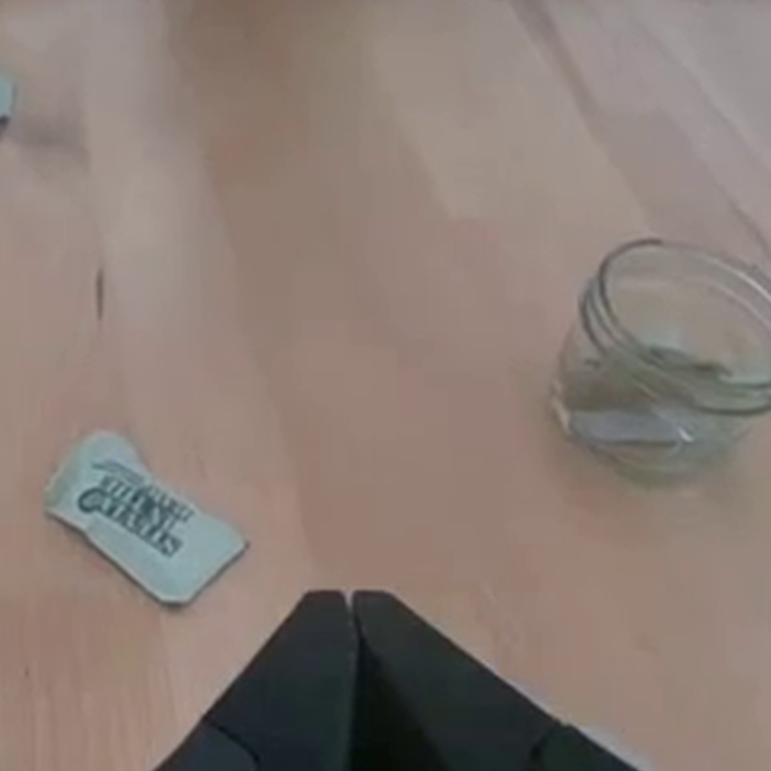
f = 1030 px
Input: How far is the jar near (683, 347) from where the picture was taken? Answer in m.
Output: Looks like 0.332 meters.
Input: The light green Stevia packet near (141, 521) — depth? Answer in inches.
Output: It's 11.8 inches away.
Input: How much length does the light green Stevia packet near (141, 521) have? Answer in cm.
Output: About 5.9 centimeters.
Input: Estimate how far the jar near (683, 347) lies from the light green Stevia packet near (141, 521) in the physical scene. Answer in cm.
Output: roughly 18.4 centimeters
